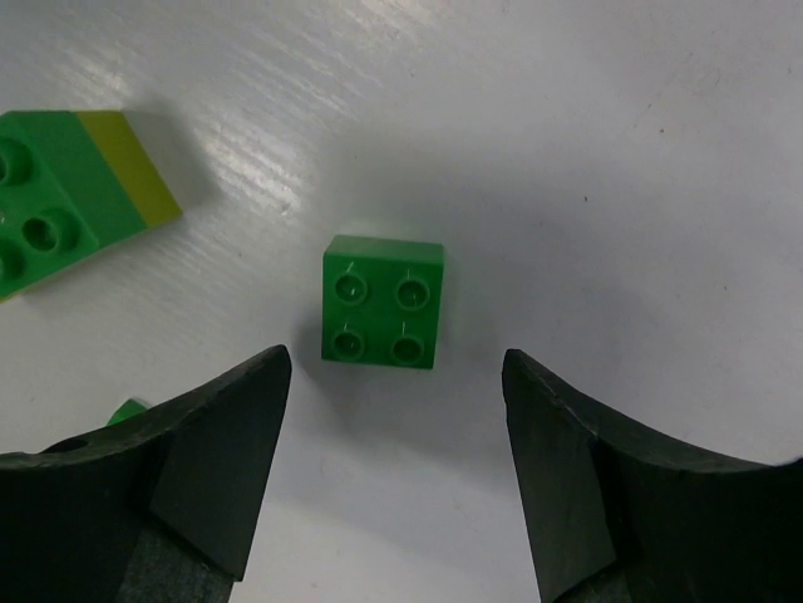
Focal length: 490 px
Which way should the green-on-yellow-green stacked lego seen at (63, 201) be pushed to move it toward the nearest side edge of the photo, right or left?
left

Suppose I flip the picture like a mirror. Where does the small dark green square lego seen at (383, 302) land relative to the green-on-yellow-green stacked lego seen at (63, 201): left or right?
left

